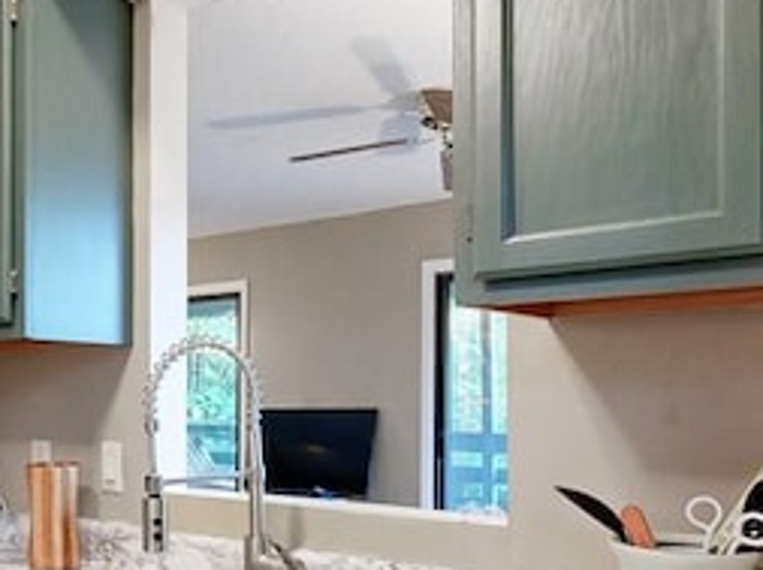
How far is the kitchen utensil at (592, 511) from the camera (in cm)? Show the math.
Endpoints: (556, 485), (629, 543)
Actual size ≈ 11.9 cm
Size in the image = √((629 - 556)² + (543 - 485)²) = 93 px
Focal length ≈ 920 px
Depth = focal length · actual size / size in the image = 920 · 11.9 / 93 = 117.7 cm
